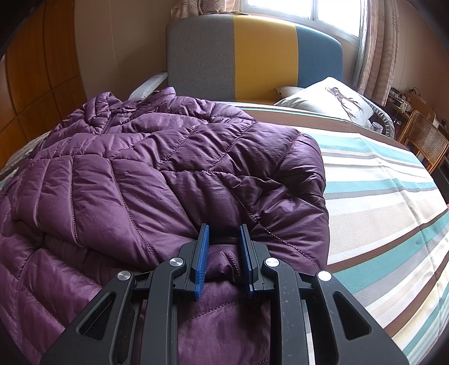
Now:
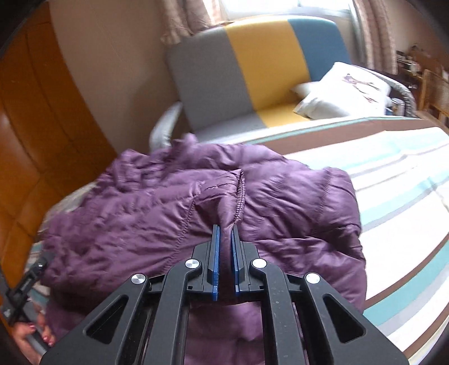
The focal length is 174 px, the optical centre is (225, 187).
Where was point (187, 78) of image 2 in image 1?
[181, 52]
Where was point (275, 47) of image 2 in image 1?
[274, 46]
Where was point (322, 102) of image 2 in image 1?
[303, 103]
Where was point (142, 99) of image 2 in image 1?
[131, 63]
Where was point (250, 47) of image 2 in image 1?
[250, 40]
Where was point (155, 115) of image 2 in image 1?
[138, 82]
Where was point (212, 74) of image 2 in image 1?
[206, 54]
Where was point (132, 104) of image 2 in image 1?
[120, 66]
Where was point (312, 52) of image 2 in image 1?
[308, 61]
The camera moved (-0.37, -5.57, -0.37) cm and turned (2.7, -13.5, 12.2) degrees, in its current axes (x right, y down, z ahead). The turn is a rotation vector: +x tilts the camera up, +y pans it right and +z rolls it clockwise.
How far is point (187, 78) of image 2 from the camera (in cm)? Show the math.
Same point in image 1: (181, 52)
Lens distortion: too large to triangulate
Estimated depth ~ 79.2 cm
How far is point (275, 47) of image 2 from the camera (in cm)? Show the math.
Same point in image 1: (274, 46)
Lens distortion: too large to triangulate
Estimated depth ~ 68.0 cm
